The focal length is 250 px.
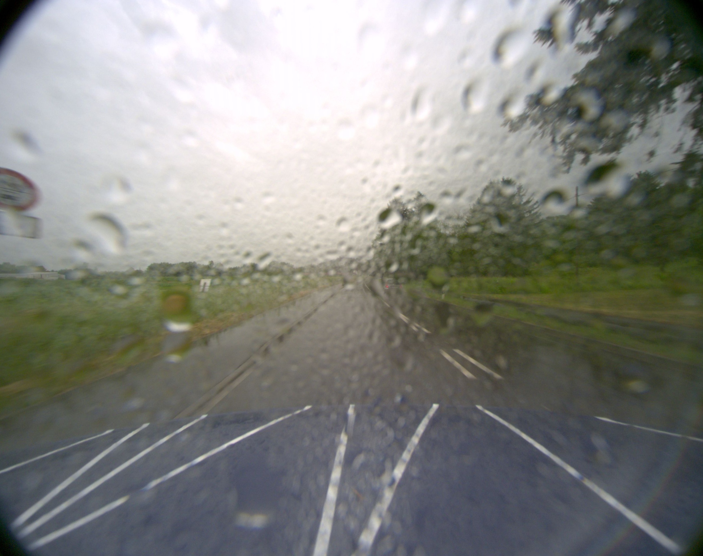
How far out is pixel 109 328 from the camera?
5551 millimetres

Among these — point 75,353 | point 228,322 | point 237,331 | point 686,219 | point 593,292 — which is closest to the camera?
point 75,353

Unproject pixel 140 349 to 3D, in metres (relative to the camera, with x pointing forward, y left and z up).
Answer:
(5.21, 4.47, -1.44)

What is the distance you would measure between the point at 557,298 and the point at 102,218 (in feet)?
80.3

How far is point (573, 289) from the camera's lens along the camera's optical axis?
24.7m

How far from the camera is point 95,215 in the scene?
3992 mm

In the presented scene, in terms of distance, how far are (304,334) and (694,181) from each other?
13.7 meters

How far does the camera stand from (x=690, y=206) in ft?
29.1

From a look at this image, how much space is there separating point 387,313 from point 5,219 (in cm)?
990

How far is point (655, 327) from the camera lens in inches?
288

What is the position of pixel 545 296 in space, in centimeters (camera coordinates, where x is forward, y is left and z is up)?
(2080, -1620, -128)

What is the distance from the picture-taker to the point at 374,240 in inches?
2056

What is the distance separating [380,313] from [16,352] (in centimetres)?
947

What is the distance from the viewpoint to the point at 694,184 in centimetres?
822

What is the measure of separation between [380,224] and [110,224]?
2439 inches

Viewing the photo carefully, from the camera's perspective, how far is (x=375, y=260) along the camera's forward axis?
62.1m

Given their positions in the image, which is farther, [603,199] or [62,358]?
[603,199]

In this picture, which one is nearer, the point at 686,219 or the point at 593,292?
the point at 686,219

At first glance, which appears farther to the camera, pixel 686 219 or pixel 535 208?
pixel 535 208

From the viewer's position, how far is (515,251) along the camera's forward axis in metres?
46.4

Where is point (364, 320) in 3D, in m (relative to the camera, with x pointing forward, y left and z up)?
(9.07, -0.43, -1.46)

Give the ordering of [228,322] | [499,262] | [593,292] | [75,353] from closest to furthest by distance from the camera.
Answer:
[75,353] → [228,322] → [593,292] → [499,262]

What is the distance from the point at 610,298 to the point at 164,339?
2657cm
